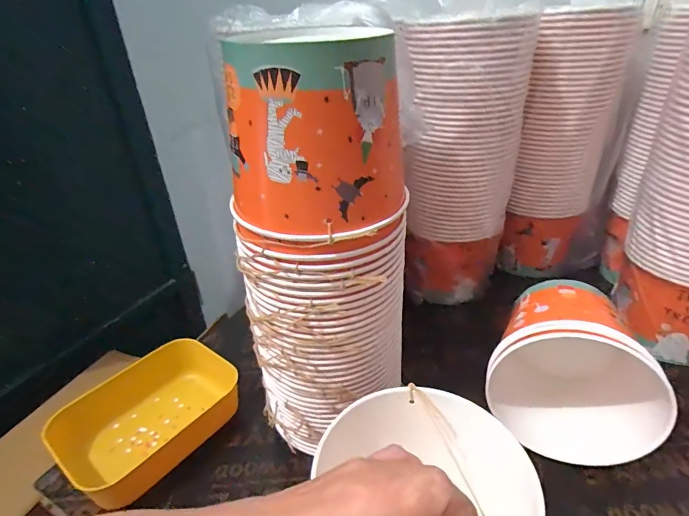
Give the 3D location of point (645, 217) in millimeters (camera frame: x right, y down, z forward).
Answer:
(386, -52, 511)

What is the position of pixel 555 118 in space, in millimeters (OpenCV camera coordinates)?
(316, -209, 596)

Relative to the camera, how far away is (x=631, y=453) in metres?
0.408

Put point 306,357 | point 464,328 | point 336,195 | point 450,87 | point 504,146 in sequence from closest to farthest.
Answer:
point 336,195, point 306,357, point 450,87, point 504,146, point 464,328

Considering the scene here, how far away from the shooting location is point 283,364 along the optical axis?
15.76 inches

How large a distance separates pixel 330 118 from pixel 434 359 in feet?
1.745

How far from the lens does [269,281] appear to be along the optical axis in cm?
34.8

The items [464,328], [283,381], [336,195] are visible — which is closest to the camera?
[336,195]

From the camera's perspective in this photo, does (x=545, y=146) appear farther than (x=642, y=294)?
Yes

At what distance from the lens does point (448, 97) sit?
51.5 cm

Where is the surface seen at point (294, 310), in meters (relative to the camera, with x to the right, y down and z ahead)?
(-0.043, 0.046, 0.346)

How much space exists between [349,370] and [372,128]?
8.93 inches

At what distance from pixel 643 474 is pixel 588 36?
1.777 feet

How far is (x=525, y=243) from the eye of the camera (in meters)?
0.709

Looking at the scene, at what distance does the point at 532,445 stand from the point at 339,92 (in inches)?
17.49

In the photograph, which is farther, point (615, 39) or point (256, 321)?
point (615, 39)

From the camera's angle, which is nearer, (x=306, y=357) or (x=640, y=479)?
(x=306, y=357)

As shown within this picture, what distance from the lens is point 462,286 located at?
677mm

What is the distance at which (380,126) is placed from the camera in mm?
296

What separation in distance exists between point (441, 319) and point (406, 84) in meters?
0.407

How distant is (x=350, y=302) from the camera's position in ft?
1.146

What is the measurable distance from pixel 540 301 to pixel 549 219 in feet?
0.898

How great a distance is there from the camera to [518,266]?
761mm
